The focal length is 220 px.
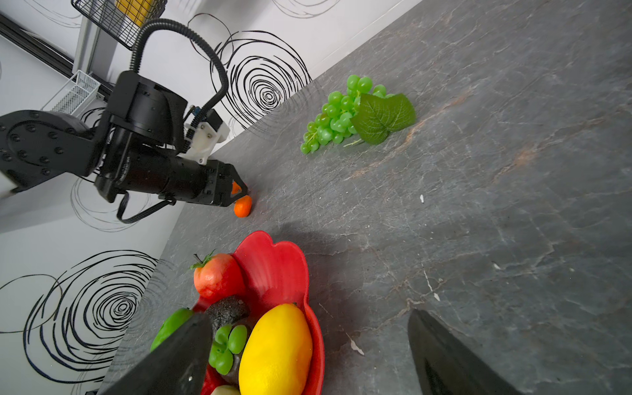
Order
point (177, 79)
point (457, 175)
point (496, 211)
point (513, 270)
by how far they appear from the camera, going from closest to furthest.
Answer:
point (513, 270) → point (496, 211) → point (457, 175) → point (177, 79)

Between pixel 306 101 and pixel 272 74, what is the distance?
175 mm

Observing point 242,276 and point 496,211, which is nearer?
point 496,211

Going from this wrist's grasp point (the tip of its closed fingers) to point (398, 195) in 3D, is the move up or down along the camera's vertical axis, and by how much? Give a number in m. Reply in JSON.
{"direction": "up", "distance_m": 0.050}

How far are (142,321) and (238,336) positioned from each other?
0.501 metres

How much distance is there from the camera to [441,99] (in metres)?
0.271

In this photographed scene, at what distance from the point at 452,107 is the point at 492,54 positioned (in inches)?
2.85

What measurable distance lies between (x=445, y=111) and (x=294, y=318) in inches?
10.72

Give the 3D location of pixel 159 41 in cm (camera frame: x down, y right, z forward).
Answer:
(-39.6, -41.0, 60.7)

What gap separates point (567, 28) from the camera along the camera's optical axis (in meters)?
0.214

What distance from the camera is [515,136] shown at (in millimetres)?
200

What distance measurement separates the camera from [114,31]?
0.395 m

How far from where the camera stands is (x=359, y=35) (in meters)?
0.499

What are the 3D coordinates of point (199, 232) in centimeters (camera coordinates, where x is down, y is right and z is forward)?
(9.0, -28.4, 57.8)

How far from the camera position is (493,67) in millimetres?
246

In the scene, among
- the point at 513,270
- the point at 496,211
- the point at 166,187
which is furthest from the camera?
the point at 166,187

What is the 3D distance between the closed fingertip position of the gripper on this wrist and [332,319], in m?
0.157

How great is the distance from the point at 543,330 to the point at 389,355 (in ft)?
0.339

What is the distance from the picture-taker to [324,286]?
25.6 centimetres

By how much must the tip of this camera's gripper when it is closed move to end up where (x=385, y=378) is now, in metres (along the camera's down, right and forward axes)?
(0.089, 0.064, 0.086)

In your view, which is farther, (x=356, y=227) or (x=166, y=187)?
(x=166, y=187)

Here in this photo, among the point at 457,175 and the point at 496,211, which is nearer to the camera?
the point at 496,211

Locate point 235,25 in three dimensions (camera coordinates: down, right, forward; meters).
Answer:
(-0.389, -0.177, 0.538)

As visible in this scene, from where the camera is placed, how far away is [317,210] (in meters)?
0.325

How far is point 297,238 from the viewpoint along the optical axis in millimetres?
326

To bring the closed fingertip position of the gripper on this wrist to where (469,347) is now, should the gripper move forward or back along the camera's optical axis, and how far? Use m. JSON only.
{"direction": "forward", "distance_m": 0.063}

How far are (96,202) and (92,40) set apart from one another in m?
0.417
